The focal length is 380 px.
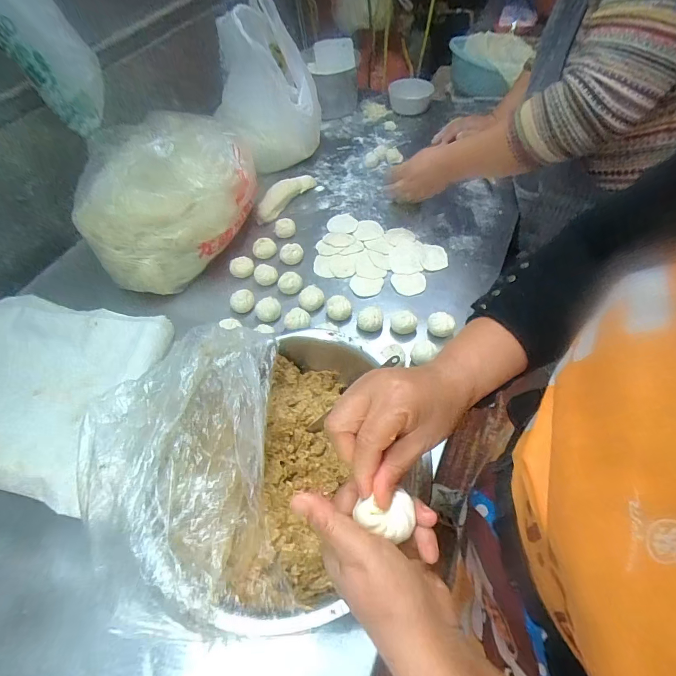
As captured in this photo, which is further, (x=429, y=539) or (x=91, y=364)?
(x=91, y=364)

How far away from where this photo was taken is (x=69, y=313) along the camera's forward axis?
23.61 inches

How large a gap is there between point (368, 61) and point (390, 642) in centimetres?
148.2

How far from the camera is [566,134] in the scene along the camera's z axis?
0.52 m

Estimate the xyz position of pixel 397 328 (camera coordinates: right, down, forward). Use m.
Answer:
(0.095, -0.016, 0.612)

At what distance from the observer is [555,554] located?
0.683 feet

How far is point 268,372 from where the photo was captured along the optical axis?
1.499ft

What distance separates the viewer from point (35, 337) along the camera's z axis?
587 millimetres

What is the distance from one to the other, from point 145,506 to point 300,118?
782 millimetres

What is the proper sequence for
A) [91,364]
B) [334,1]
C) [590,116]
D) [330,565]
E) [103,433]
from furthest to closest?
[334,1], [91,364], [590,116], [103,433], [330,565]

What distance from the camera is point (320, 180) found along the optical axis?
0.88 meters

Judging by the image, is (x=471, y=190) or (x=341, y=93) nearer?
(x=471, y=190)

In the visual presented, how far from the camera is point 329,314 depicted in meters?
0.63

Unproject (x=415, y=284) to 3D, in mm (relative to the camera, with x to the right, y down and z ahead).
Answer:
(138, -95, 682)

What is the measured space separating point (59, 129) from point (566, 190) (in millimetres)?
913

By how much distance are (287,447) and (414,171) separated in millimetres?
519

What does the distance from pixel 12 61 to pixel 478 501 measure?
35.30 inches

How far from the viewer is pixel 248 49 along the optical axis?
2.293 feet

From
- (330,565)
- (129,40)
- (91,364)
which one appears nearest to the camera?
(330,565)

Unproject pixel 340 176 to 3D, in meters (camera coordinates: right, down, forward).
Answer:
(0.007, -0.374, 0.888)

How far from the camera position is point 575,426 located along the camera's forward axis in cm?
21.9

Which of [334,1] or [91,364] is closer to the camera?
[91,364]

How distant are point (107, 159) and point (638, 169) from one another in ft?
2.75
